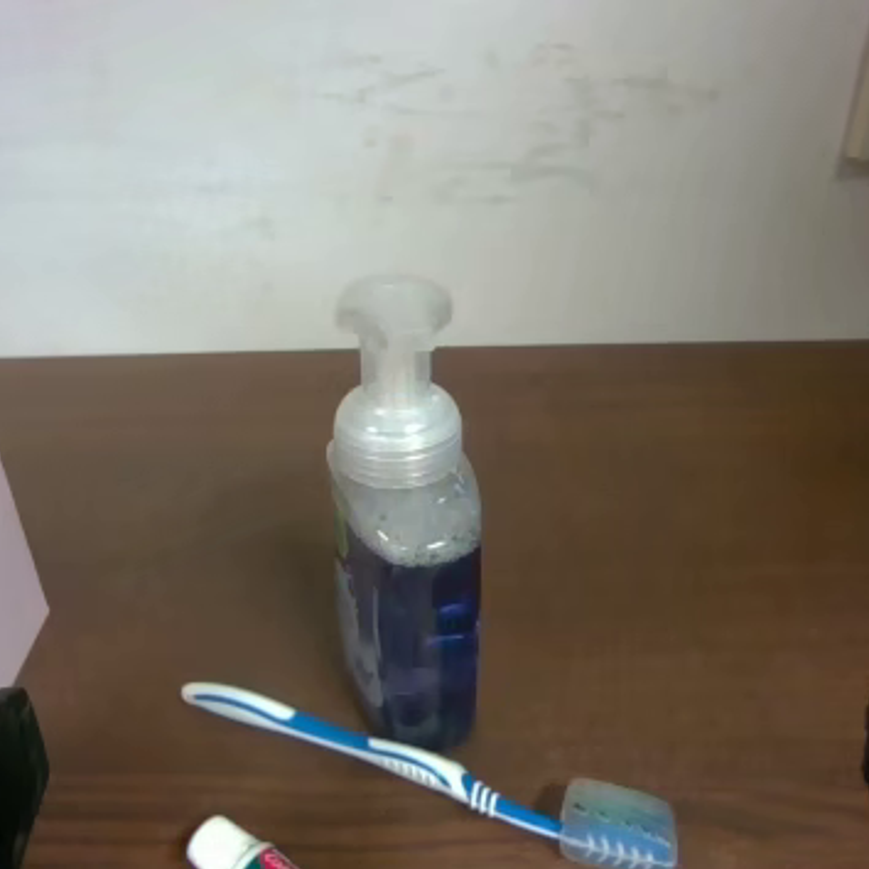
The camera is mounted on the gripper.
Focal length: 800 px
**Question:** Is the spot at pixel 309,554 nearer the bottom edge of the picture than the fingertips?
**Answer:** no

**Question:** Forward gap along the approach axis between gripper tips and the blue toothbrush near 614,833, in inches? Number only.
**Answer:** 4.1

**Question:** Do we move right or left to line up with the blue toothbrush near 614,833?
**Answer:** right

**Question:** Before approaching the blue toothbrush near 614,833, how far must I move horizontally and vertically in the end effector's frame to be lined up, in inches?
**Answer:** 2.3 right, 5.7 down

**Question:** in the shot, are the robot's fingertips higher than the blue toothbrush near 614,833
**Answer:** yes

